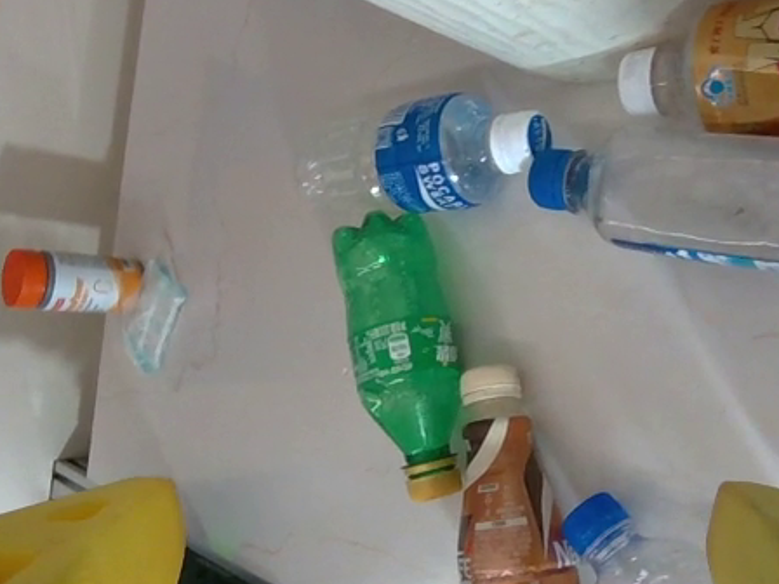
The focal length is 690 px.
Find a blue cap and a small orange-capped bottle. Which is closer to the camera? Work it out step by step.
Blue cap: at (600, 513), depth ≈ 31.2 cm
Small orange-capped bottle: at (63, 282), depth ≈ 58.8 cm
Depths: 31.2 < 58.8
Answer: blue cap
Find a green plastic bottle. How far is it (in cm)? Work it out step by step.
Location: (399, 320)
Edges: (380, 213), (429, 499)
Span in the image = √((429 - 380)² + (499 - 213)²) = 290 px
Physical span ≈ 16.0 cm
Depth = focal length × physical span / span in the image = 690 × 16.0 / 290 = 38.1 cm
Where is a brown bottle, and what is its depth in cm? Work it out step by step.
Location: (519, 577)
Edges: (459, 537), (560, 523)
Span in the image = √((560 - 459)² + (537 - 523)²) = 102 px
Physical span ≈ 4.9 cm
Depth = focal length × physical span / span in the image = 690 × 4.9 / 102 = 33.1 cm
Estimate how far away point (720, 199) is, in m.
0.269
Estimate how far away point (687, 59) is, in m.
0.279
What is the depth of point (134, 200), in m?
0.685
